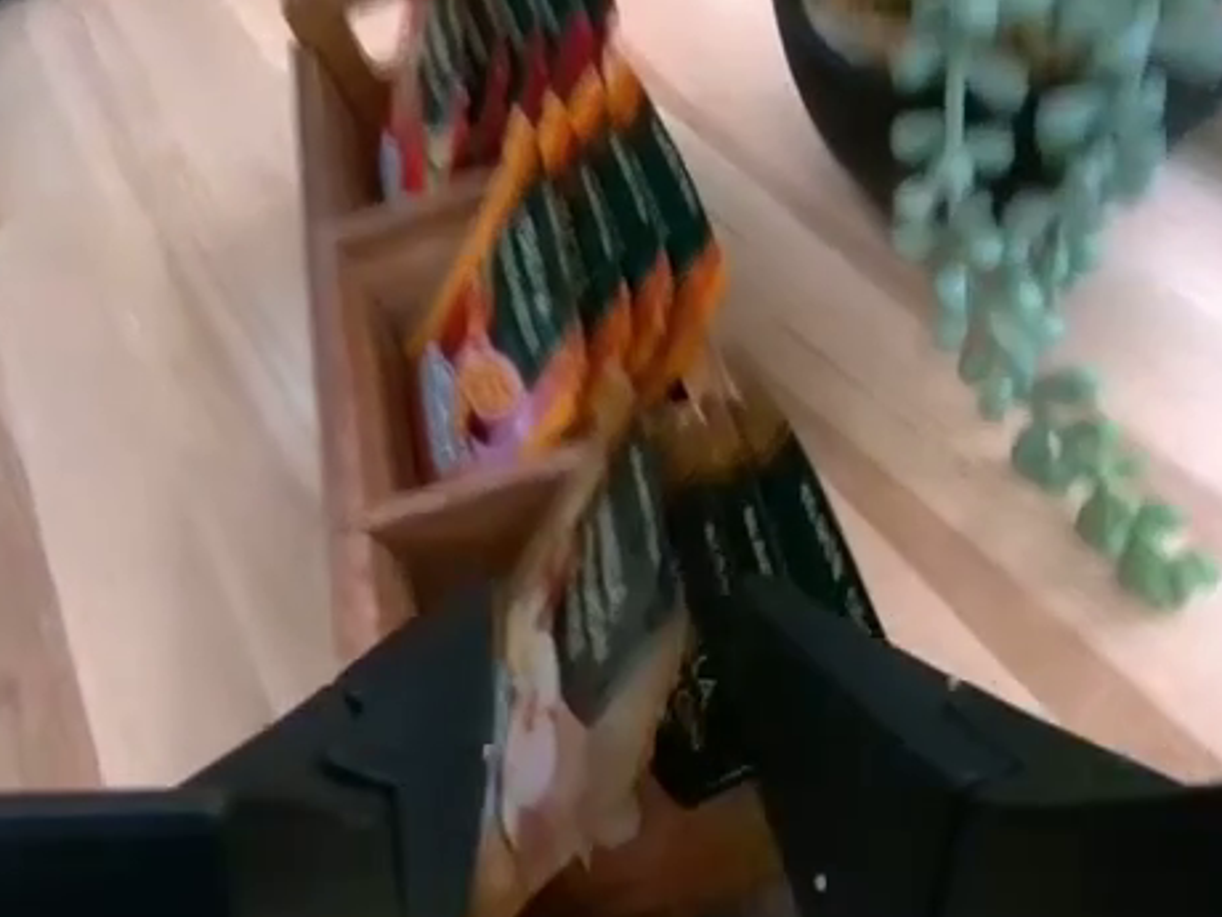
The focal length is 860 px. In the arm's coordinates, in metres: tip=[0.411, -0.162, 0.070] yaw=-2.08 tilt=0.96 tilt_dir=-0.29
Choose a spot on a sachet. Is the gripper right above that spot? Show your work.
Sachet: pixel (593, 631)
Spot straight below the gripper: (648, 635)
Gap right in the image ≈ -0.008 m
Gap up in the image ≈ 0.001 m
Image right, in the arm's axes = (cos(yaw), sin(yaw)) = (cos(-2.08), sin(-2.08)) = (-0.487, -0.873)
Image up, in the arm's axes = (-sin(yaw), cos(yaw)) = (0.873, -0.487)
Move = gap right · image right + gap up · image up = -0.008 · (-0.487, -0.873) + 0.001 · (0.873, -0.487) = (0.005, 0.006) m
New position = tip + move = (0.411, -0.162) + (0.005, 0.006) = (0.416, -0.156) m
Distance to move = √(0.005² + 0.006²) = 0.008 m
Lined up (within 0.02 m)? 0.008 < 0.02, so yes
